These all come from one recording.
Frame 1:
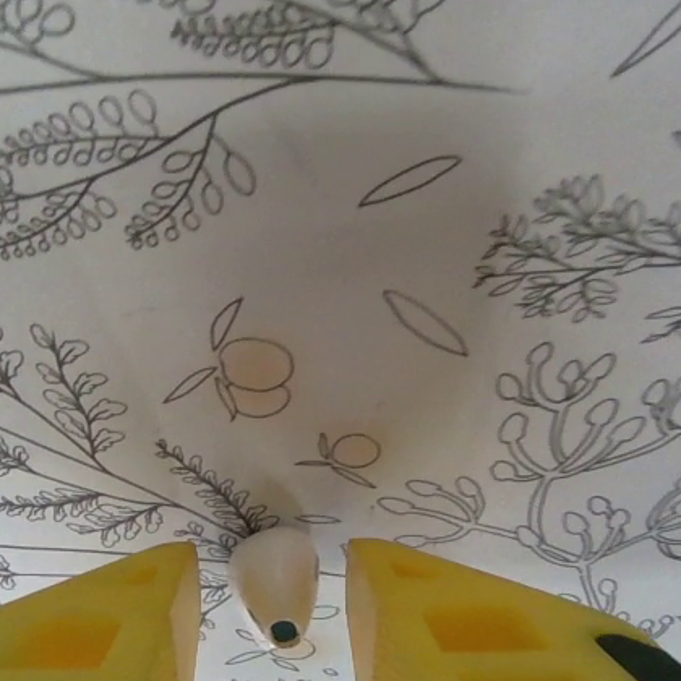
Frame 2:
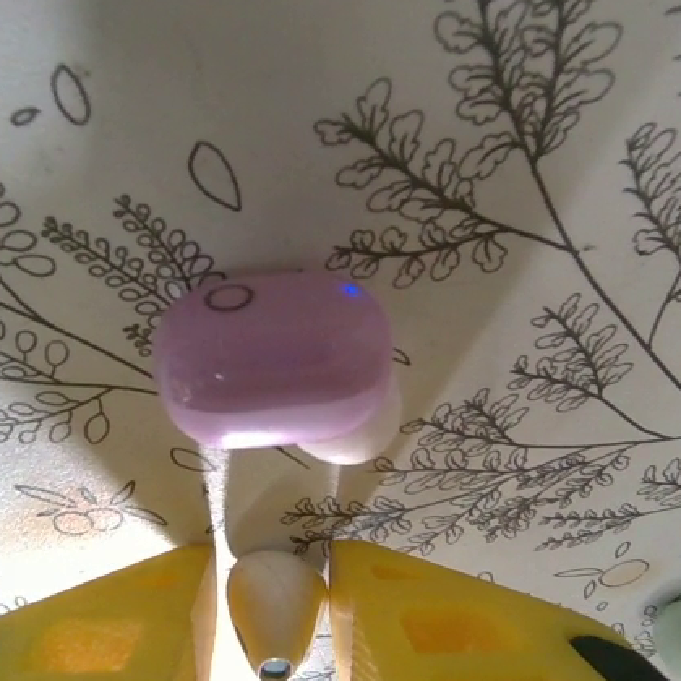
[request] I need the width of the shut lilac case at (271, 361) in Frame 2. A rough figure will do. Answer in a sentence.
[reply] It measures about 0.02 m.
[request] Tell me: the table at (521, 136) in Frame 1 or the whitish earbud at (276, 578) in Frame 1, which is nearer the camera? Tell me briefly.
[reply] Closer: the table
